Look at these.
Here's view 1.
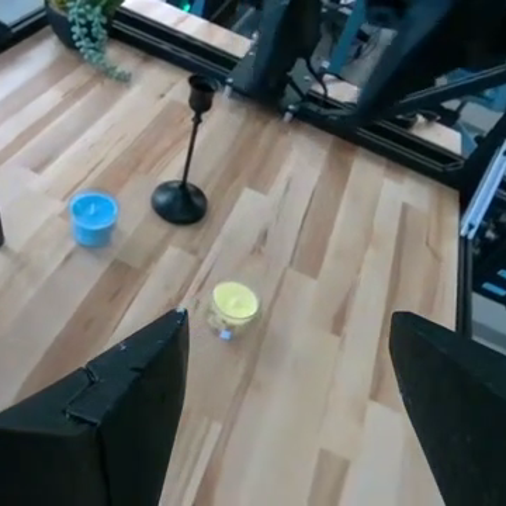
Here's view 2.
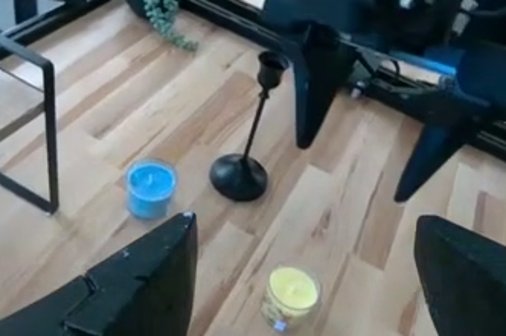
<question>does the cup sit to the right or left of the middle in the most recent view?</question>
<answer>Left.</answer>
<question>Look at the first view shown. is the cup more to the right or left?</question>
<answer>Left.</answer>
